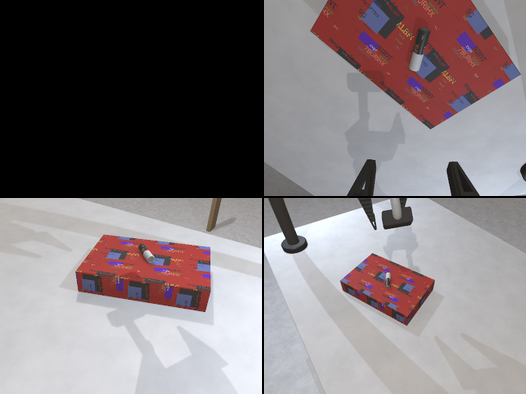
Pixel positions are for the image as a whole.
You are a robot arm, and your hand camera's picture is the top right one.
**For alignment with the box @ <391, 22>, would you move the gripper left or right?
[a] left [b] right**
[a] left

**What's the straight-line gap from fingertip to the battery @ <419, 49>?
[a] 0.156m [b] 0.258m [c] 0.095m**
[a] 0.156m

**How far ahead of the fingertips is the box @ <391, 22>, measured along the gripper's pointing direction?
[a] 0.080m [b] 0.172m**
[b] 0.172m

